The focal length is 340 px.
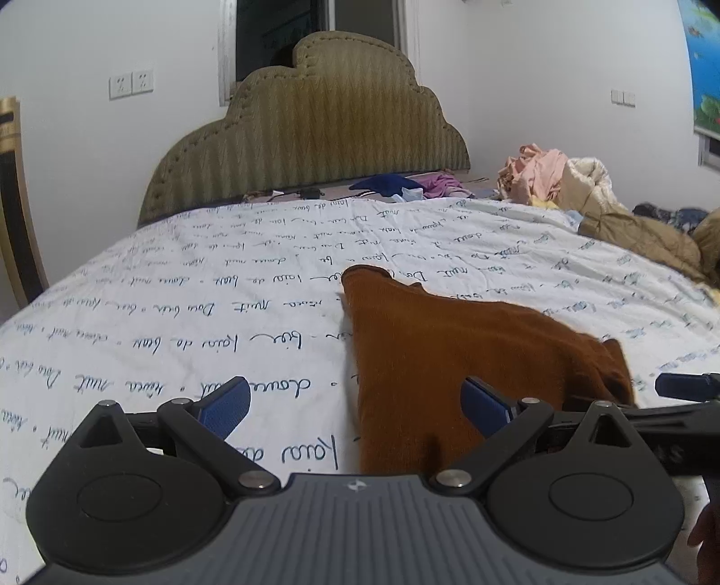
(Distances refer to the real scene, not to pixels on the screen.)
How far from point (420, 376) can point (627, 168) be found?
7.330ft

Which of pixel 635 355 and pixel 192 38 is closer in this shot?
pixel 635 355

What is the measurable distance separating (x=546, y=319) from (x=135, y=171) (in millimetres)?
1280

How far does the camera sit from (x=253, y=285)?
0.405 metres

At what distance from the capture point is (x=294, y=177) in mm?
1382

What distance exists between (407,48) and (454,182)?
42.13 inches

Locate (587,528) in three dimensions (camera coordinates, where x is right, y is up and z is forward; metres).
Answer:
(0.040, -0.040, 0.038)

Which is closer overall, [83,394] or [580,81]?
[83,394]

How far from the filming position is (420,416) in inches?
7.16

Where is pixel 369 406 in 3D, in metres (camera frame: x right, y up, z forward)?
(0.008, -0.063, 0.191)

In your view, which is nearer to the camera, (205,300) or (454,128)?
(205,300)

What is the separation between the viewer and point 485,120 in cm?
206.1

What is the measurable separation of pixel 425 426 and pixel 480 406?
6.9 cm

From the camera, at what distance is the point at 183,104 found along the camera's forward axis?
99.0 centimetres

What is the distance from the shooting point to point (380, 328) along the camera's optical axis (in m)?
0.266

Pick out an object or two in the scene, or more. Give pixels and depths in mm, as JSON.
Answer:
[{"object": "brown garment", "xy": [450, 351], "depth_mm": 233}]

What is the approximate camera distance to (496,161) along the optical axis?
213.4 centimetres

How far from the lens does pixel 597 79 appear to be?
1.357 meters
